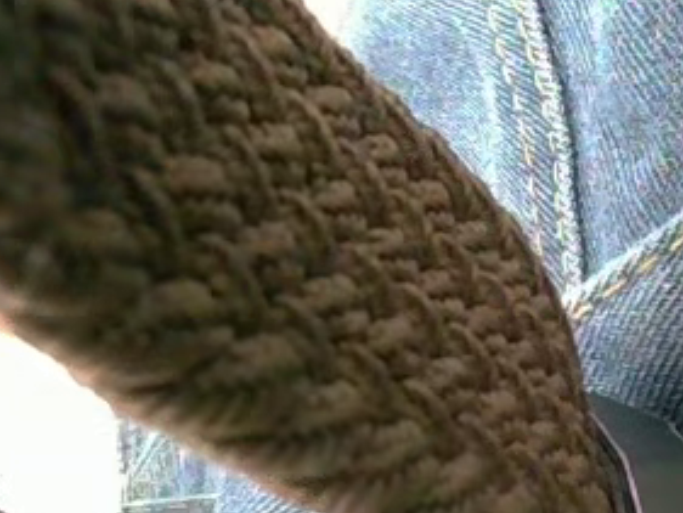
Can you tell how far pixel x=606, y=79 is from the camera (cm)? Maybe 11.1 cm.
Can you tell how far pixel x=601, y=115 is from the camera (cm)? Maybe 11.1 cm.
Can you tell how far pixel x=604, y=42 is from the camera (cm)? Maybe 11.2 cm.
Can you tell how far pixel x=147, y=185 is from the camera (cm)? Maybe 5.5 cm.
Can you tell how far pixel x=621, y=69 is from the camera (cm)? Maybe 10.9 cm.
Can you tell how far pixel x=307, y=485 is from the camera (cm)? Maybe 5.4 cm.
